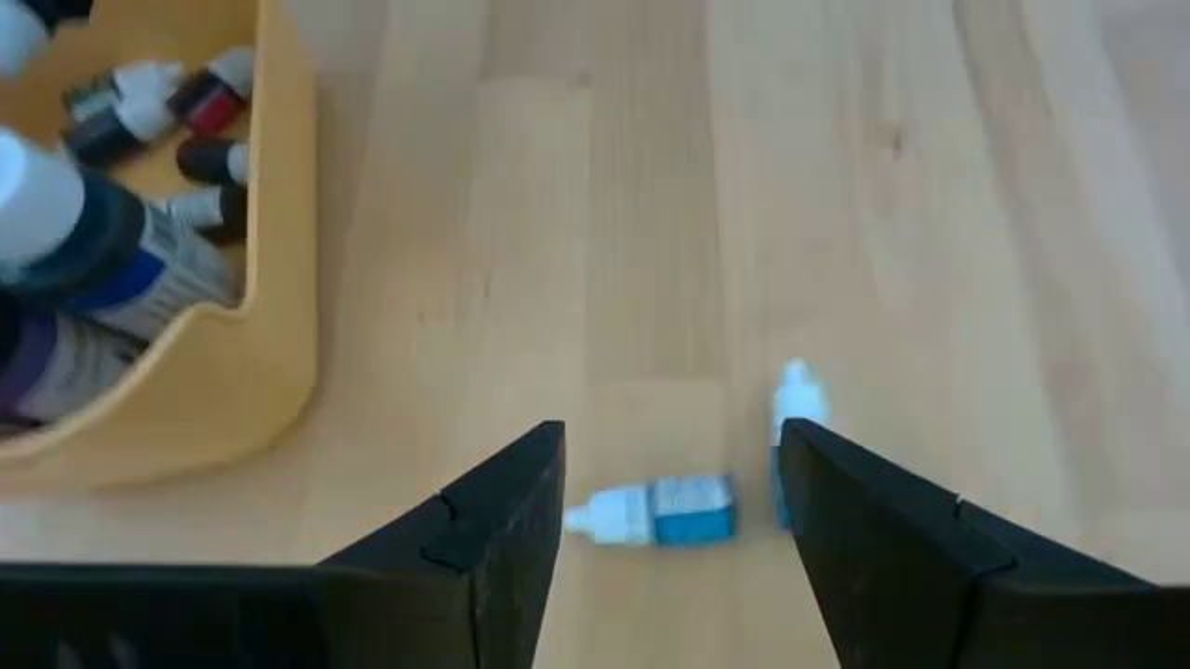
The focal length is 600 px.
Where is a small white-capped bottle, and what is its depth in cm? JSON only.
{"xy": [138, 80], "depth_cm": 25.4}
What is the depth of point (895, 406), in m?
0.193
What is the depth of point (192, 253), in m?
0.174
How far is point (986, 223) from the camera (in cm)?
21.2
